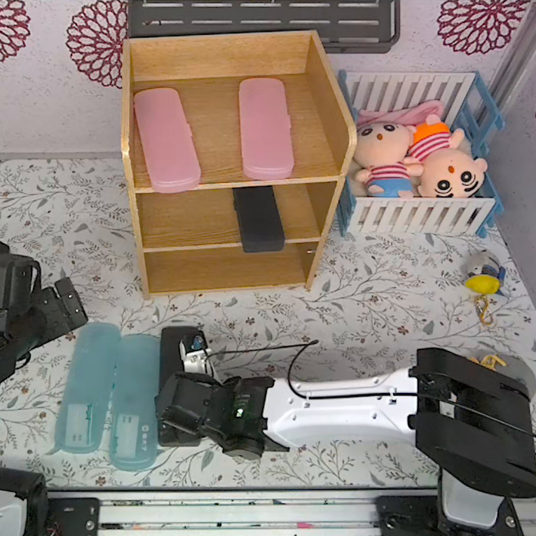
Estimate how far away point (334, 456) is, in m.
0.818
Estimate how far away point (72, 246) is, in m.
1.074
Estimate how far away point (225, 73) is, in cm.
90.9
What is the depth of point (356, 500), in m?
0.790
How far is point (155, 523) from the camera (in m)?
0.770
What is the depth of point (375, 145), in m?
1.051
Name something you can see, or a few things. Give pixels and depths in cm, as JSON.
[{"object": "blue white toy crib", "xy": [428, 155], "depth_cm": 106.5}, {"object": "pink striped plush doll", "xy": [382, 136], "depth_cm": 104.9}, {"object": "aluminium base rail", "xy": [275, 525], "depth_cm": 77.0}, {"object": "yellow grey keychain toy", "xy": [485, 282], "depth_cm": 97.0}, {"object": "orange hat plush doll", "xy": [440, 165], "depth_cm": 104.4}]
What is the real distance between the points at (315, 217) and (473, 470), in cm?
49.1
